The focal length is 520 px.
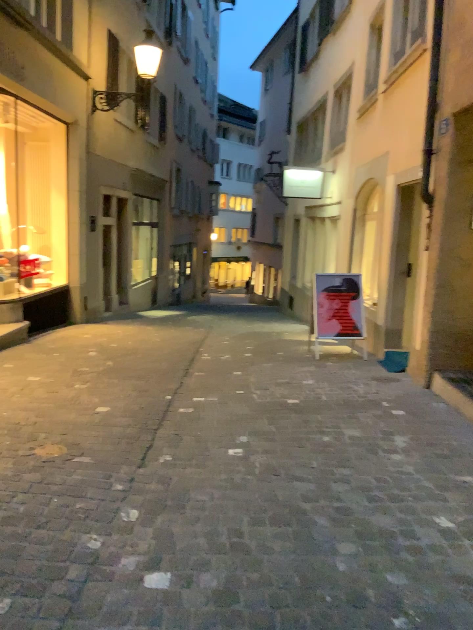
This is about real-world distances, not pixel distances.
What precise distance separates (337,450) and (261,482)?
73 cm

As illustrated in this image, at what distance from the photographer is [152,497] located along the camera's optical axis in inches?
108

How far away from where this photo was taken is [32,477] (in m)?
2.87

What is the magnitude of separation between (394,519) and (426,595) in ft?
1.90

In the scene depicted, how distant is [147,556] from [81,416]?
190 cm

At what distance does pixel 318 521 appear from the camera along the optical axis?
2.56 m

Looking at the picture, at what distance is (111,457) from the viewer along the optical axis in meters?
3.21

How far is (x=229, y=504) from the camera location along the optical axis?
270 cm

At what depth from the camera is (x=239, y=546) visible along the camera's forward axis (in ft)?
7.61

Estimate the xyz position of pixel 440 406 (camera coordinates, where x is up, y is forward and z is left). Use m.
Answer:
(-0.83, 4.43, -1.74)

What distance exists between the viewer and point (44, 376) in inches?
194

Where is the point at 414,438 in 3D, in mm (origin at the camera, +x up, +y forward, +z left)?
(-928, 3723, -1272)

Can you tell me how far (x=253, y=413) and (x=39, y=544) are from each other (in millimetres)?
2218

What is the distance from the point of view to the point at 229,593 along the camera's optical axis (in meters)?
2.00

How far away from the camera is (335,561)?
7.35 ft

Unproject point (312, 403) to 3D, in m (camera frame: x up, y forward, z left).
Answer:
(-0.83, 4.52, -0.67)
